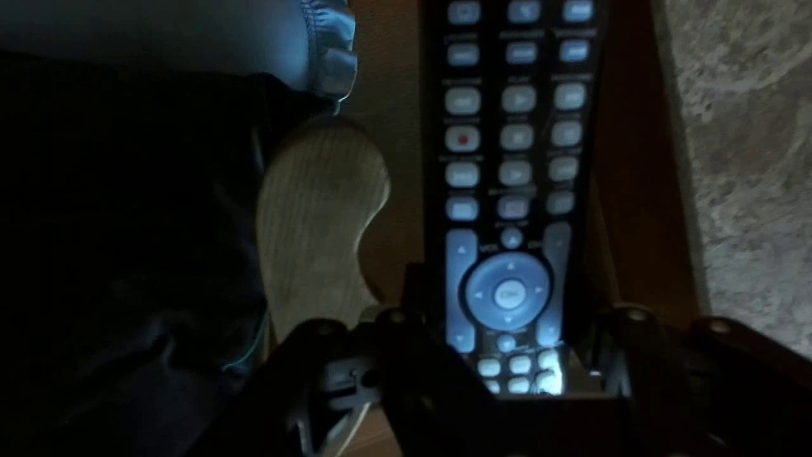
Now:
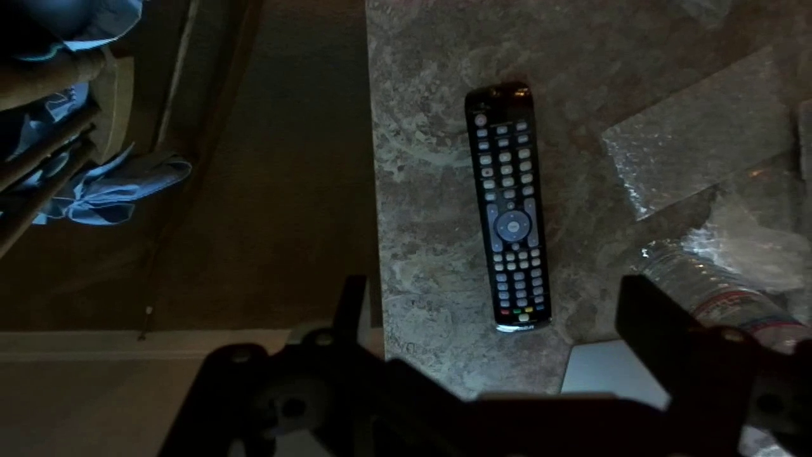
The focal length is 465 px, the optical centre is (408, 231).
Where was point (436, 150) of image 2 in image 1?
[740, 77]
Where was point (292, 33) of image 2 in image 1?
[373, 89]
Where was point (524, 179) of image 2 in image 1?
out of view
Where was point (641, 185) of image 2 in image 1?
out of view
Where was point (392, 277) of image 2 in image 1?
[713, 226]
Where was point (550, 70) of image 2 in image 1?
out of view
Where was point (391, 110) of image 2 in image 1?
[692, 50]
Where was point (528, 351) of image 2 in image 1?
out of view
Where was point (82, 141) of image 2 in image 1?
hidden
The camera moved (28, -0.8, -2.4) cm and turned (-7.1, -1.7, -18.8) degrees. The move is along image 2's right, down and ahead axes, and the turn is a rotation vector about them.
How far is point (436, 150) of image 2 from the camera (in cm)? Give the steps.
Same point in image 1: (740, 77)
Lens distortion: small
With the camera's turn undone = (740, 77) rotated by (7.1, 1.7, 18.8) degrees = (817, 134)
Parallax in x = 817 - 436 = 381 px
Pixels from centre = 817 - 408 = 409 px
Depth = (focal length * move right - pixels from centre * move ahead) / parallax = (465 * 28 - 409 * (-2.4)) / 381 = (13020 - (-981.6)) / 381 = 14001.6 / 381 = 36.7 cm
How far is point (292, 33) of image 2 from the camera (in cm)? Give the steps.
Same point in image 1: (373, 89)
Lens distortion: small
With the camera's turn undone = (373, 89) rotated by (7.1, 1.7, 18.8) degrees = (445, 23)
Parallax in x = 445 - 292 = 153 px
Pixels from centre = 445 - 408 = 37 px
Depth = (focal length * move right - pixels from centre * move ahead) / parallax = (465 * 28 - 37 * (-2.4)) / 153 = (13020 - (-88.8)) / 153 = 13108.8 / 153 = 85.7 cm
